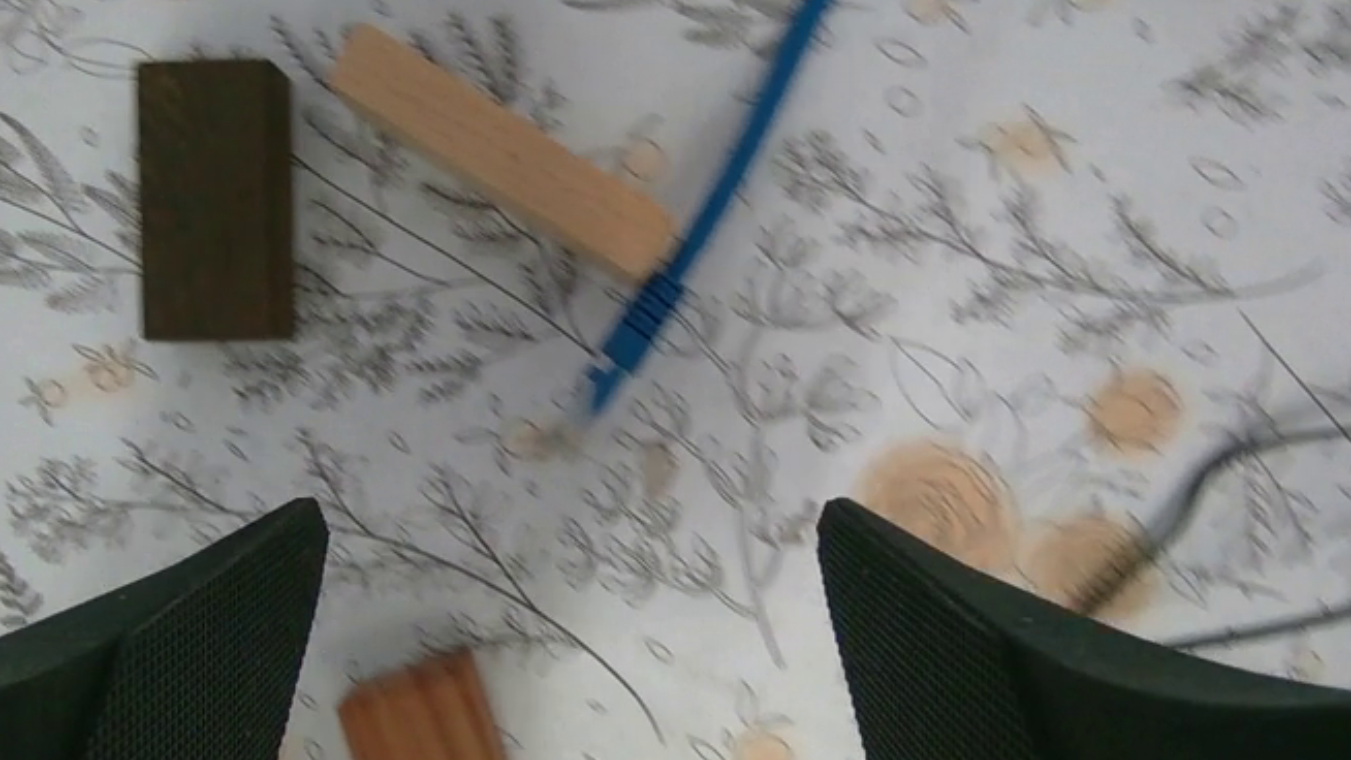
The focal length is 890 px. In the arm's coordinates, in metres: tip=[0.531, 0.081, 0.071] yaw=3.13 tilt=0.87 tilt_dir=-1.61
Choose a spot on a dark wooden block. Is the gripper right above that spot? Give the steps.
Dark wooden block: at (215, 102)
Spot straight below the gripper: (571, 475)
Error right in the image ≈ -0.076 m
Error up in the image ≈ 0.080 m
Image right, in the arm's axes = (cos(yaw), sin(yaw)) = (cos(3.13), sin(3.13)) = (-1.000, 0.012)
Image up, in the arm's axes = (-sin(yaw), cos(yaw)) = (-0.012, -1.000)
Move = error right × image right + error up × image up = -0.076 × (-1.000, 0.012) + 0.080 × (-0.012, -1.000) = (0.075, -0.081) m
Target = tip + move = (0.531, 0.081) + (0.075, -0.081) = (0.606, 0.000) m
Length of the move = √(0.075² + (-0.081)²) = 0.110 m
Lined up (within 0.02 m)? 0.110 ≥ 0.02, so no
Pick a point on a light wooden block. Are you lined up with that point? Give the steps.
Light wooden block: at (441, 116)
Spot straight below the gripper: (571, 475)
Error right in the image ≈ -0.027 m
Error up in the image ≈ 0.074 m
Image right, in the arm's axes = (cos(yaw), sin(yaw)) = (cos(3.13), sin(3.13)) = (-1.000, 0.012)
Image up, in the arm's axes = (-sin(yaw), cos(yaw)) = (-0.012, -1.000)
Move = error right × image right + error up × image up = -0.027 × (-1.000, 0.012) + 0.074 × (-0.012, -1.000) = (0.026, -0.074) m
Target = tip + move = (0.531, 0.081) + (0.026, -0.074) = (0.557, 0.007) m
Length of the move = √(0.026² + (-0.074)²) = 0.078 m
Lined up (within 0.02 m)? 0.078 ≥ 0.02, so no
